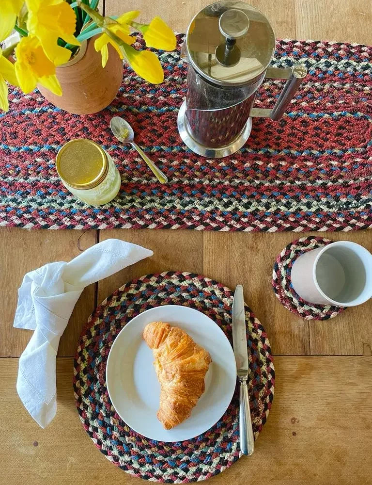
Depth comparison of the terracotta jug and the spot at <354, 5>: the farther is the spot at <354, 5>.
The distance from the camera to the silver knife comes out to 766mm.
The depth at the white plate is 773mm.
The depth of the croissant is 729mm.
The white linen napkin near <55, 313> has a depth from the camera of 764mm.
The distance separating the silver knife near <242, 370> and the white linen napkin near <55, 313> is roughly 281mm.
